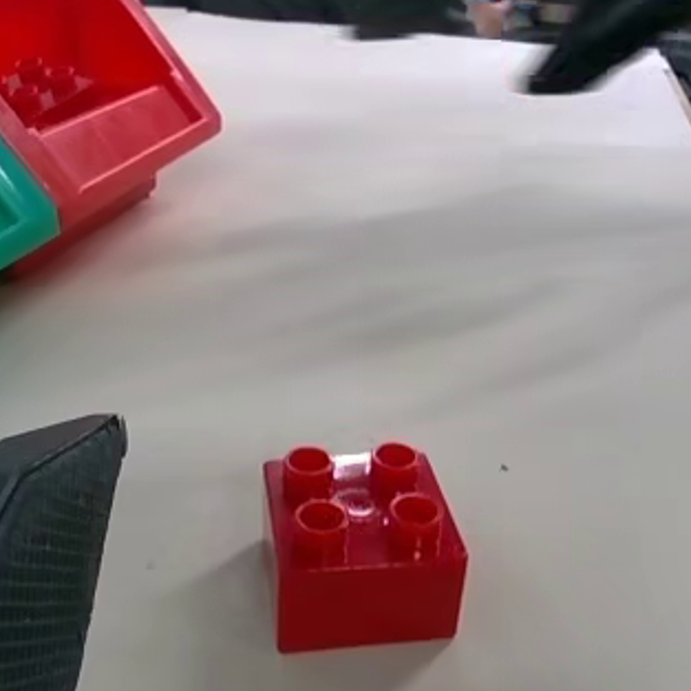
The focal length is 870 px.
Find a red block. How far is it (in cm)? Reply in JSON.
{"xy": [363, 530], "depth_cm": 15.4}
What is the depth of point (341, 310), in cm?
26.7
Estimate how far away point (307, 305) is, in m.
0.269
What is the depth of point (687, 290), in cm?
29.2
